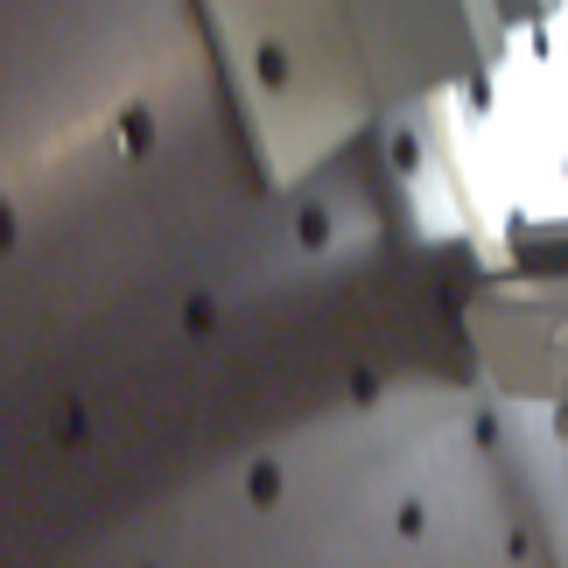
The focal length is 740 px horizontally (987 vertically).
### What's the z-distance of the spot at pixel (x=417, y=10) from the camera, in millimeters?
around 118 millimeters

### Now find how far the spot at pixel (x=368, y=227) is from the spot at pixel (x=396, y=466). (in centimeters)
around 3.5 centimeters

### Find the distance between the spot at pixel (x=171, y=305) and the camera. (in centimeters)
around 11.6 centimeters

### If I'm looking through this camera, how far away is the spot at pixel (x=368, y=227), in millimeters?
around 137 millimeters

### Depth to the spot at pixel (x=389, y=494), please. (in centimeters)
around 14.0 centimeters

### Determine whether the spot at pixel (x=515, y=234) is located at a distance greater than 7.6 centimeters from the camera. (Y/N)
Y

